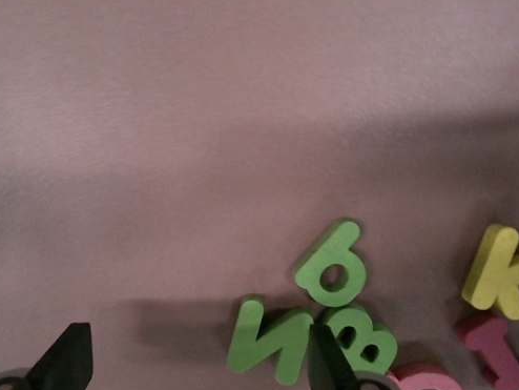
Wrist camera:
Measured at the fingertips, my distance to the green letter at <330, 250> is 0.066 m.
